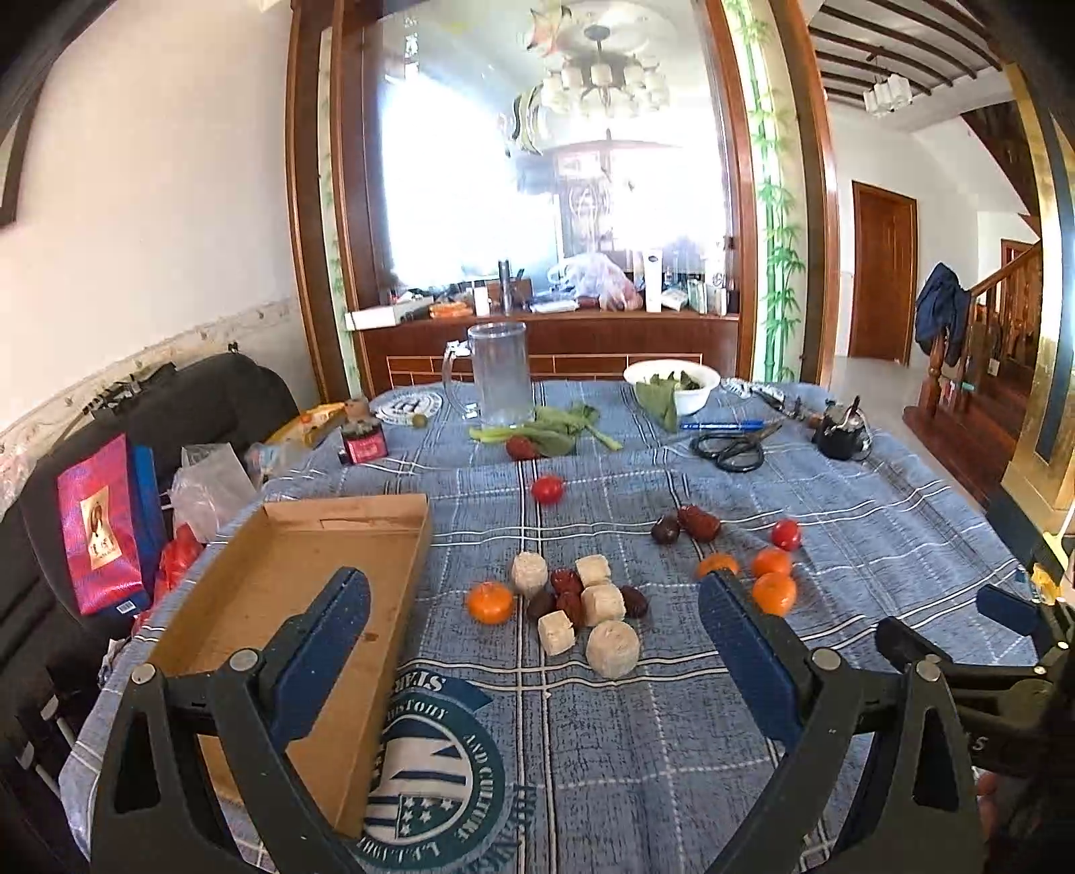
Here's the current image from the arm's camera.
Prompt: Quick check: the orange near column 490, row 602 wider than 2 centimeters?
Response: Yes

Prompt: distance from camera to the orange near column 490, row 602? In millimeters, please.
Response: 272 millimeters

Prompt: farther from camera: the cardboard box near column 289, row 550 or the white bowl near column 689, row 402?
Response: The white bowl

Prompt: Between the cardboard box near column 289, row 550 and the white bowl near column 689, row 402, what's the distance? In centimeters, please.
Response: 53.4 centimeters

